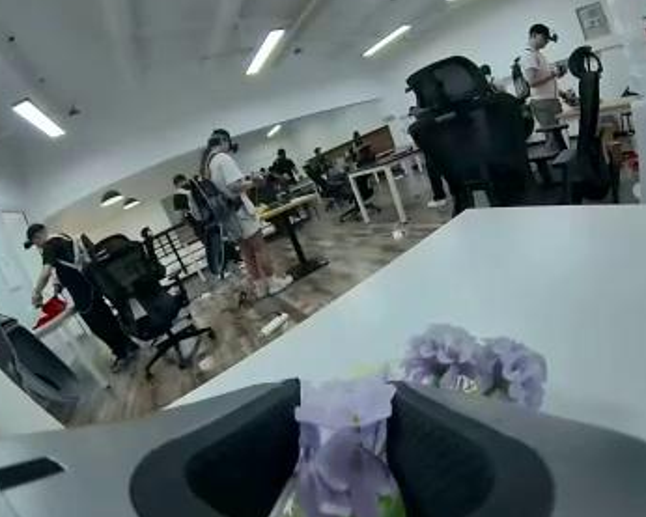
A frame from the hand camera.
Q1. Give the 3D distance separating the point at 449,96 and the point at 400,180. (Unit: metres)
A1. 4.54 m.

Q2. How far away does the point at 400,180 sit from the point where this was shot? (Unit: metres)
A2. 5.25 m.

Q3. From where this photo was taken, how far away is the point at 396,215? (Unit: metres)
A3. 3.81 m.

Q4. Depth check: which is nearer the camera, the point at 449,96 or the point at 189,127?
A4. The point at 449,96.

